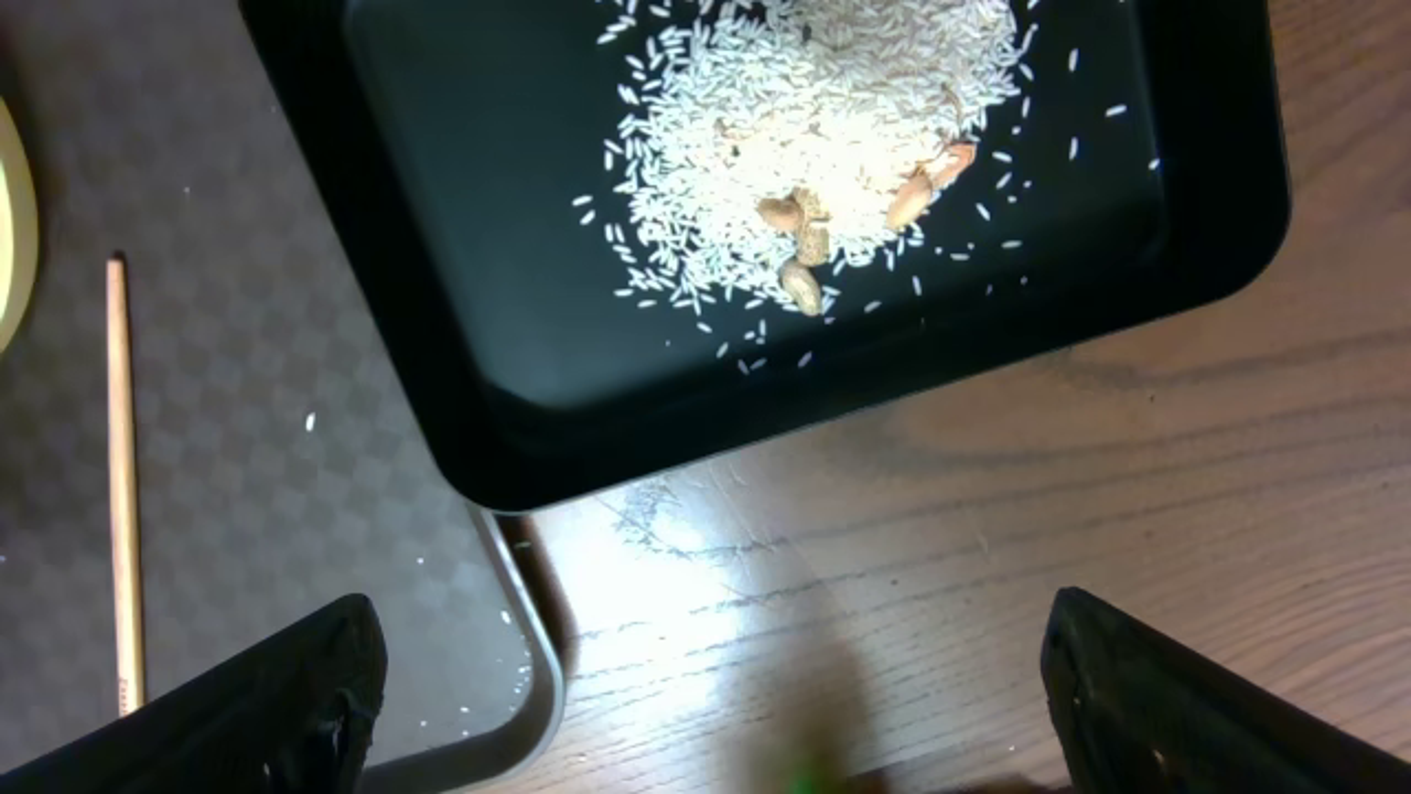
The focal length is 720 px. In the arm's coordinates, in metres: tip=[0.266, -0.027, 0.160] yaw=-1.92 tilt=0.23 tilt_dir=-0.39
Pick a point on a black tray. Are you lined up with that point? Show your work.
Black tray: at (453, 106)
Where the gripper would land: (697, 396)
Offset right in the image ≈ -0.082 m
Offset up in the image ≈ 0.099 m
Image right, in the arm's axes = (cos(yaw), sin(yaw)) = (cos(-1.92), sin(-1.92)) = (-0.342, -0.940)
Image up, in the arm's axes = (-sin(yaw), cos(yaw)) = (0.940, -0.342)
Move = offset right × image right + offset up × image up = -0.082 × (-0.342, -0.940) + 0.099 × (0.940, -0.342) = (0.121, 0.043) m
Target = tip + move = (0.266, -0.027) + (0.121, 0.043) = (0.387, 0.016) m
Distance to move = √(0.121² + 0.043²) = 0.128 m
Lined up (within 0.02 m)? 0.128 ≥ 0.02, so no
